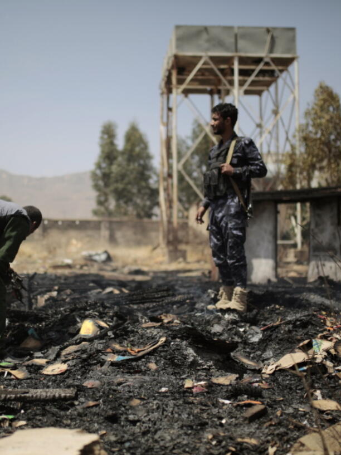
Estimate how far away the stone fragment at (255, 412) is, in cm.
232.0
